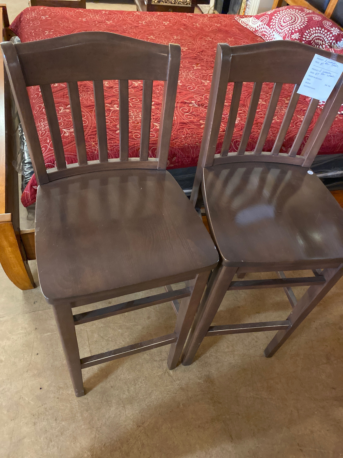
**Question:** Would the wooden furniture leg at pixel [186, 316] make it through a 0.11 feet-wide passage?
**Answer:** no

**Question:** Depth reading at the wooden stretcher rung at pixel [131, 305]? Give it in feet. Just the number.
**Answer:** 4

